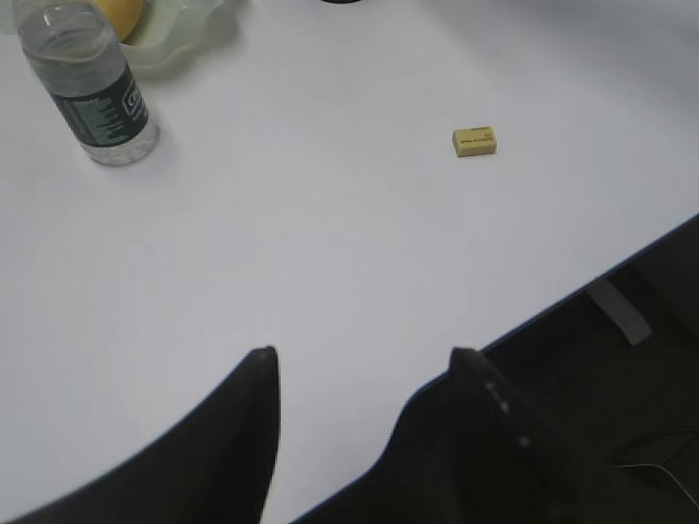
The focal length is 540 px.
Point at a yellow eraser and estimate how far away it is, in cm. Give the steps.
Position in the image: (476, 141)
Edges: (453, 144), (495, 139)
Size in pixels = √((495 − 453)² + (144 − 139)²) = 42 px
True size ≈ 3.4 cm
Depth = focal length × true size ÷ size in pixels = 540 × 3.4 ÷ 42 = 43.7 cm
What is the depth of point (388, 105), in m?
0.477
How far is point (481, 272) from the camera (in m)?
0.385
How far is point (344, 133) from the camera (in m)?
0.459
